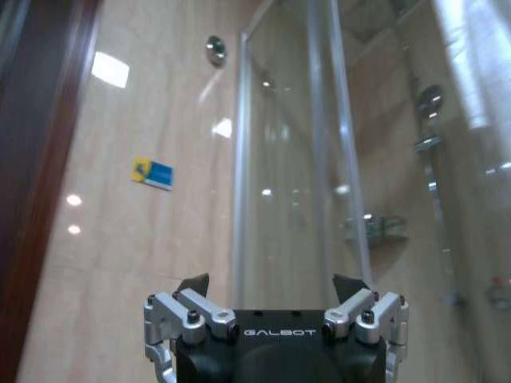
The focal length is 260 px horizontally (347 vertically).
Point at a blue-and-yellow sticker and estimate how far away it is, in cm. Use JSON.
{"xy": [152, 173], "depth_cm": 83.6}
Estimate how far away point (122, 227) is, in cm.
75.0
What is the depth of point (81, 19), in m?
0.804
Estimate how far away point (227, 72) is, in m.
1.117
